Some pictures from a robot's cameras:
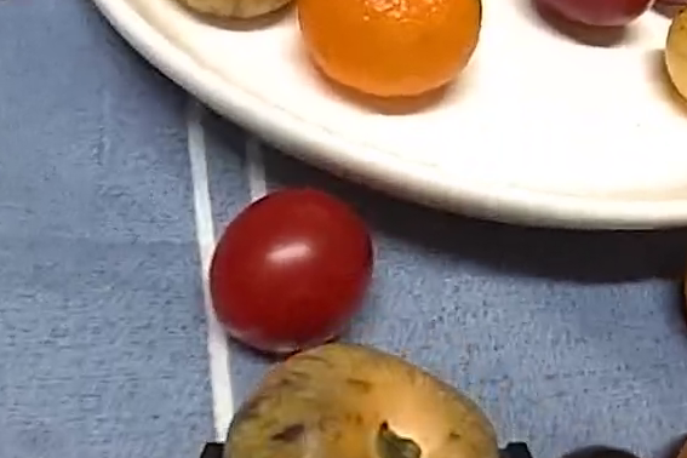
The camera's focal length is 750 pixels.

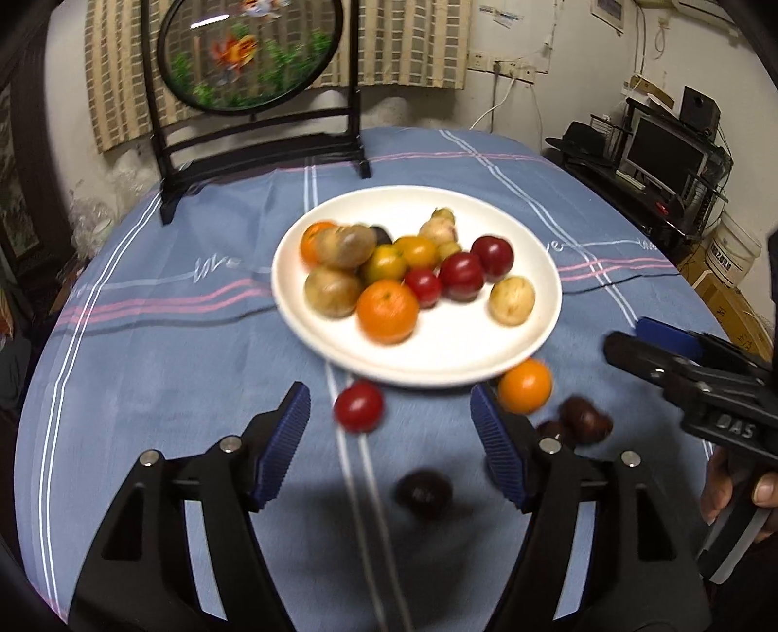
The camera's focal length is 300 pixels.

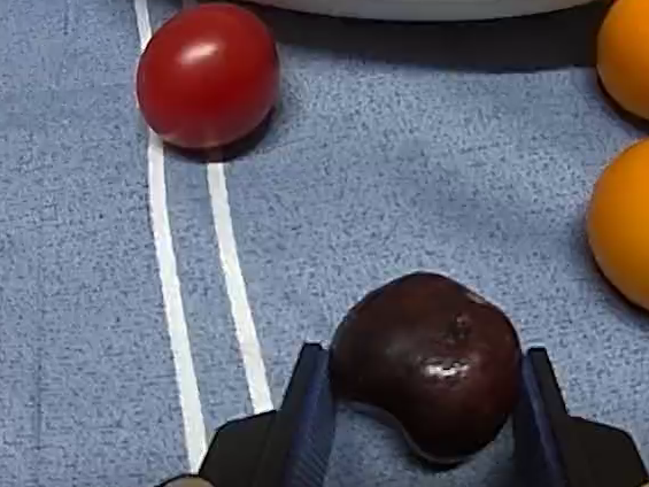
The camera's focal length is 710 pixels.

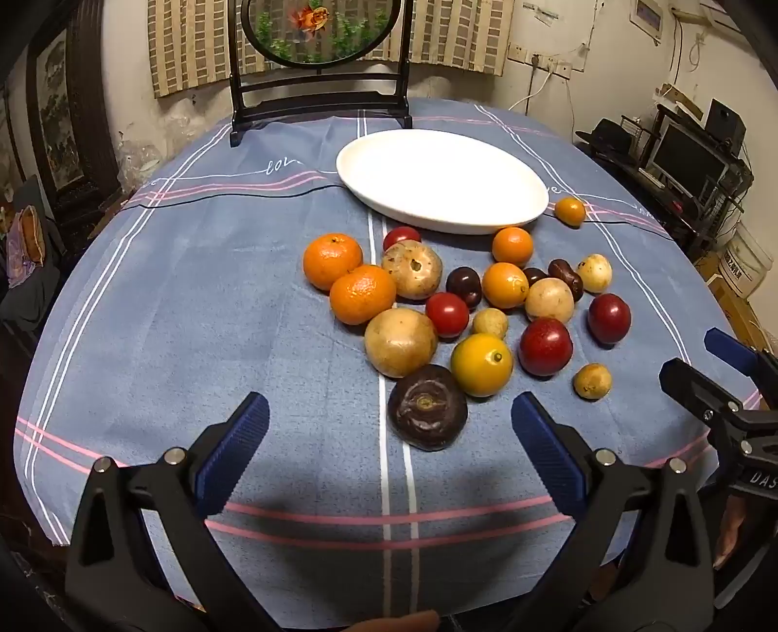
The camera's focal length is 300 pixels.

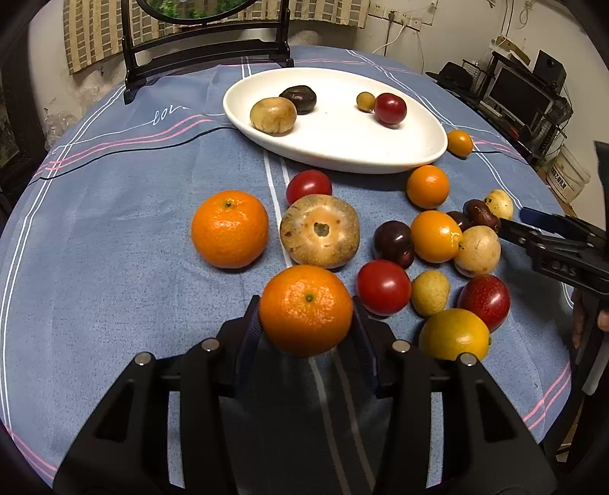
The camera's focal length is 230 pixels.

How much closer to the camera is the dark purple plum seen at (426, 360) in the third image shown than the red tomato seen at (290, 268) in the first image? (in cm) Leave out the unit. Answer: 2.6
